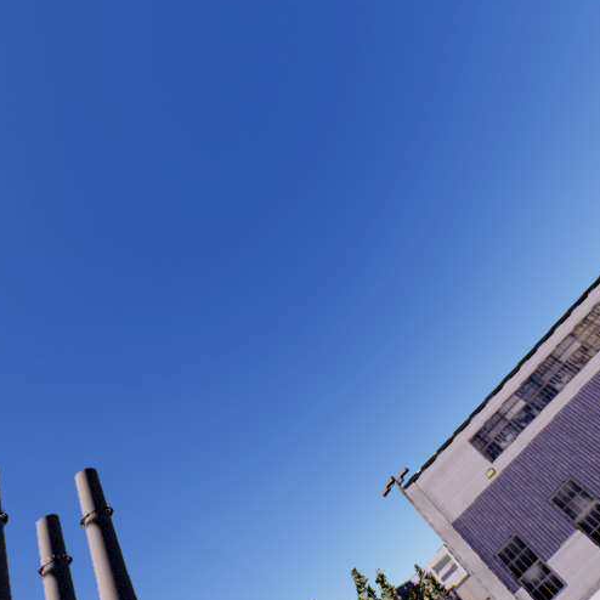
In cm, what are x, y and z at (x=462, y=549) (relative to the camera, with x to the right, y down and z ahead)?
(769, 1180, 1742)

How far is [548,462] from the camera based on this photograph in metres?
17.1

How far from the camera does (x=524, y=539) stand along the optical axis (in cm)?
1641

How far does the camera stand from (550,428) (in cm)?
1752

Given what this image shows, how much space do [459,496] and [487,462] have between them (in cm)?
219

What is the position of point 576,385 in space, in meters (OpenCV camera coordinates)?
(13.15, 4.11, 17.63)

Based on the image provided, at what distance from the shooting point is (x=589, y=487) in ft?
52.3

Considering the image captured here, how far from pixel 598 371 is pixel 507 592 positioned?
1070cm

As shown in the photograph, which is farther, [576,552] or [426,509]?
[426,509]

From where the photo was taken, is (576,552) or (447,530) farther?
(447,530)

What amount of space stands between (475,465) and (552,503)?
341 centimetres

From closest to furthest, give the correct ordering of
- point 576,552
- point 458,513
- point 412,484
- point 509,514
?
1. point 576,552
2. point 509,514
3. point 458,513
4. point 412,484

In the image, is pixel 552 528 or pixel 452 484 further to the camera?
pixel 452 484

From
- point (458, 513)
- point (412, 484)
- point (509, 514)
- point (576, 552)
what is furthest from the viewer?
point (412, 484)

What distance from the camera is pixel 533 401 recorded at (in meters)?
18.4

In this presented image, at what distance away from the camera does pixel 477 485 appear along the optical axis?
59.8 ft

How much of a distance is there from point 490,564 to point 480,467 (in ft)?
13.6

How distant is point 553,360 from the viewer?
1868 centimetres

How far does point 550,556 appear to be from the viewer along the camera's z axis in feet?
51.5

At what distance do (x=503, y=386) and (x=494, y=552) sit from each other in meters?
7.61

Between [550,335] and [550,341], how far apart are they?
1.04 ft

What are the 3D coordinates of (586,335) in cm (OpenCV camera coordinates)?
(1408, 182, 1831)

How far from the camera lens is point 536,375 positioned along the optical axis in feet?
61.8
